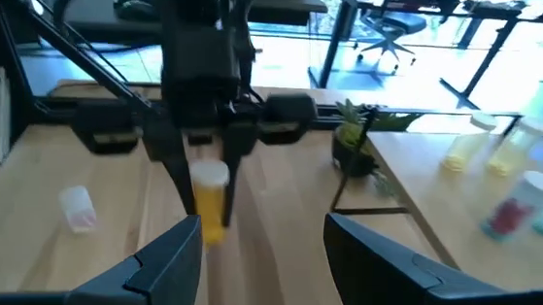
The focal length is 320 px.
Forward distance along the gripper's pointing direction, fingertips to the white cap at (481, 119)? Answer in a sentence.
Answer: The axial distance from the jaws to the white cap at (481, 119) is 21.3 centimetres.
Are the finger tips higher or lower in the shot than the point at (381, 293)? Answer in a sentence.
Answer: The finger tips are higher in the shot.
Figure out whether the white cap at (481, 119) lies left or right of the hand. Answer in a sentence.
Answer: From the hand's current position, the white cap at (481, 119) is to the right.
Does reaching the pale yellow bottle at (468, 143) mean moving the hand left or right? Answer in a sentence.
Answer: With respect to the fingers, the pale yellow bottle at (468, 143) is located on the right.
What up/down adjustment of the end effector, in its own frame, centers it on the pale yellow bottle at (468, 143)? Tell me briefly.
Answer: Shift 3.0 centimetres down.
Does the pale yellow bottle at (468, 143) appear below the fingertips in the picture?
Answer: No.
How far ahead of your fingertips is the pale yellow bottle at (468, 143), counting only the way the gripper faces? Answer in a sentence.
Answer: Only counting the approach direction, the pale yellow bottle at (468, 143) is forward of the fingertip plane by 22.1 centimetres.
